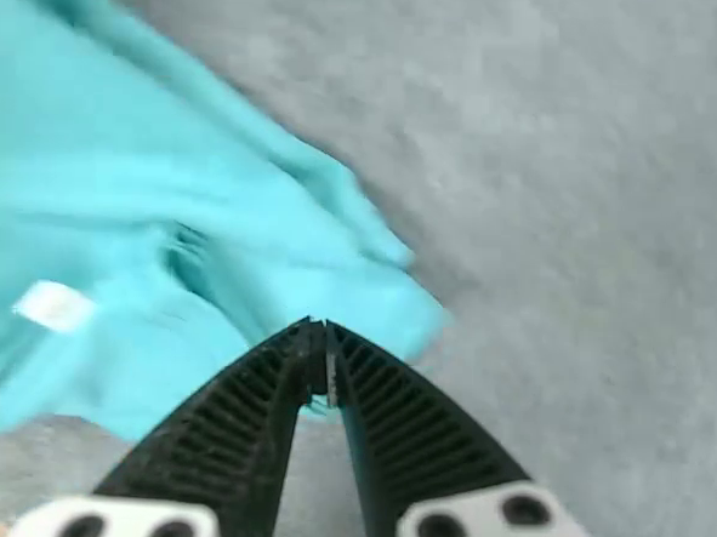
Input: Measure how far the surface at (211, 401) and the surface at (192, 405) are from each other. (in mm)
Output: 3 mm.
Input: Tell which is farther away: the surface at (49, 321) or the surface at (211, 401).
(1) the surface at (49, 321) (2) the surface at (211, 401)
Output: (1)
Input: Identify whichever of the surface at (192, 405) and the surface at (621, 380) lies farther from the camera.
(1) the surface at (192, 405) (2) the surface at (621, 380)
Output: (2)
Input: Identify the one closer to the camera: the surface at (385, 74) or the surface at (705, 359).
(1) the surface at (385, 74) (2) the surface at (705, 359)
Output: (1)
Input: What's the straight distance from the surface at (385, 74) over to the surface at (705, 359)?
(1) 389 mm (2) 569 mm (3) 266 mm (4) 182 mm
Output: (4)
